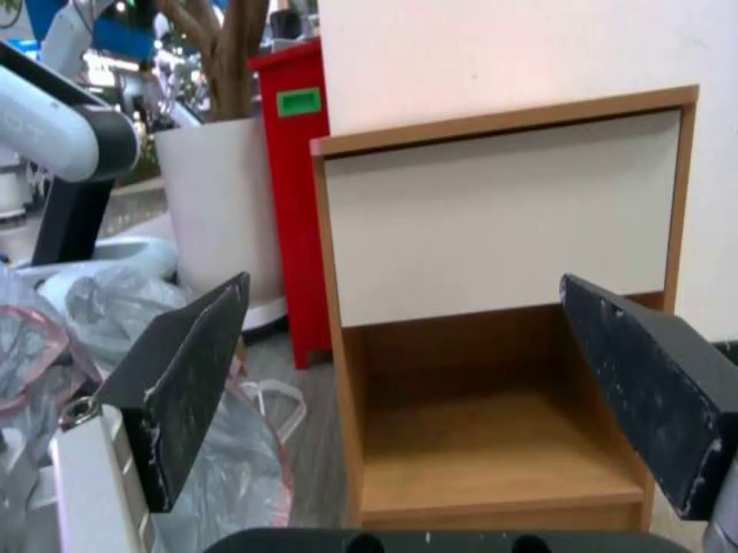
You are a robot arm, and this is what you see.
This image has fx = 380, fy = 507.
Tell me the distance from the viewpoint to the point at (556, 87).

Its depth is about 67 centimeters.

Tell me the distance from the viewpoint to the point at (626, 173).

Its depth is about 38 centimeters.

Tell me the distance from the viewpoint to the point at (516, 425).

Its depth is about 62 centimeters.

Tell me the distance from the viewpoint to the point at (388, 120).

Its depth is about 70 centimeters.

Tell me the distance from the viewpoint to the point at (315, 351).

Its depth is about 100 centimeters.

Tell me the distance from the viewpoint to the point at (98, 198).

Its depth is about 118 centimeters.

